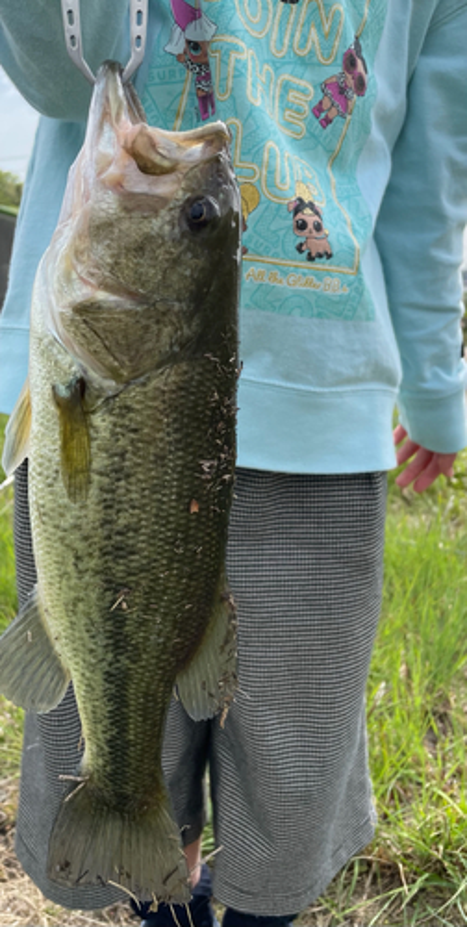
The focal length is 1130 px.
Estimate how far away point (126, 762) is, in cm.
79.8
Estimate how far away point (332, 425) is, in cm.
91.1
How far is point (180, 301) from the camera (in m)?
0.721
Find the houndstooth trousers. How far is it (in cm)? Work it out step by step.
Pixel: (271, 711)
Edges: (108, 903), (349, 477)
Size in pixels = √((349 - 108)² + (903 - 477)²) = 489 px
Physical size ≈ 42.0 cm
Distance from the camera = focal length · physical size / size in pixels = 1130 · 42.0 / 489 = 97.1 cm
